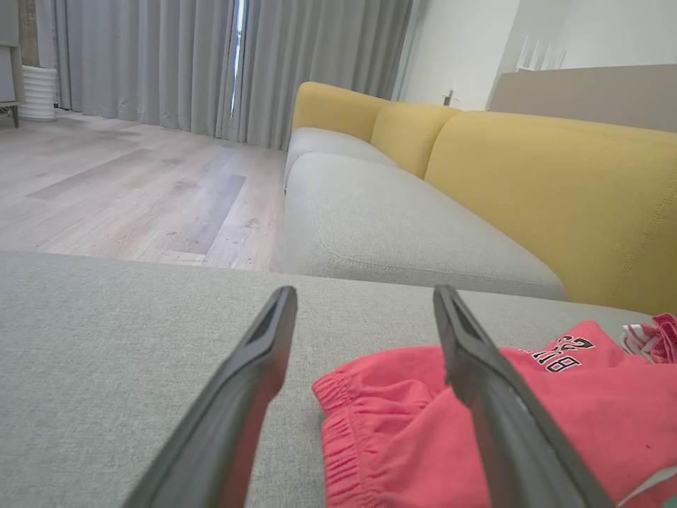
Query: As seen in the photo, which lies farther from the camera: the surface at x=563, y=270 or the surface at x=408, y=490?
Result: the surface at x=563, y=270
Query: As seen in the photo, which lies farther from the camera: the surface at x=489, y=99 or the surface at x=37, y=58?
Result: the surface at x=37, y=58
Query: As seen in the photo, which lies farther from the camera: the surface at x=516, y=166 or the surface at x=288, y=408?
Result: the surface at x=516, y=166
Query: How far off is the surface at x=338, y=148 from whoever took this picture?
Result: 174.6 cm
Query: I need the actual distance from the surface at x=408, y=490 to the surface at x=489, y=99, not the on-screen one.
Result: 197.9 cm
